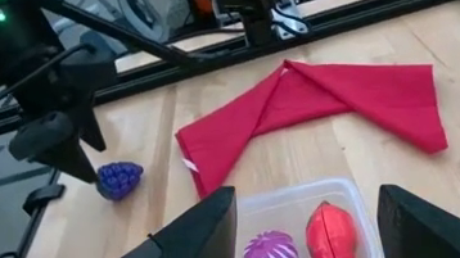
<question>Suppose the image were accidentally flipped left-to-right. On which side of centre would the red fruit at pixel (332, 238) then be, right or left? Answer in JSON.</question>
<answer>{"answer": "left"}</answer>
<question>For someone looking through this camera's viewfinder, is the red fruit at pixel (332, 238) on their left or right? Answer in JSON.</question>
<answer>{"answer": "right"}</answer>
